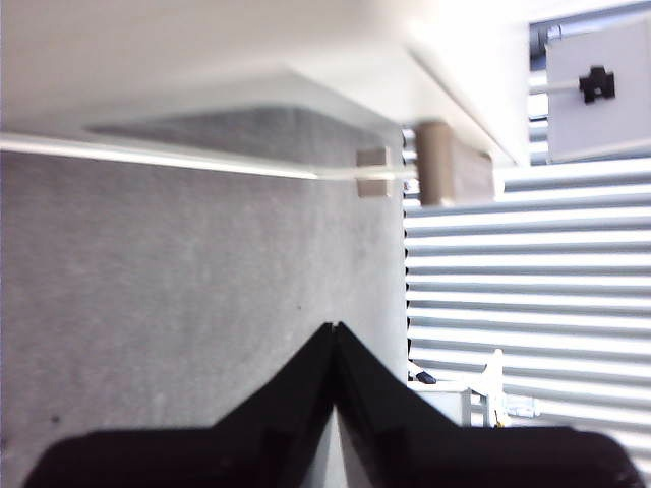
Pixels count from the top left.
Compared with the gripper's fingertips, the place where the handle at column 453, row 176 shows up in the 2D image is higher.
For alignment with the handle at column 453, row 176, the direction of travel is right.
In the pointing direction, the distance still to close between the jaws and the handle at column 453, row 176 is 2.0 inches.
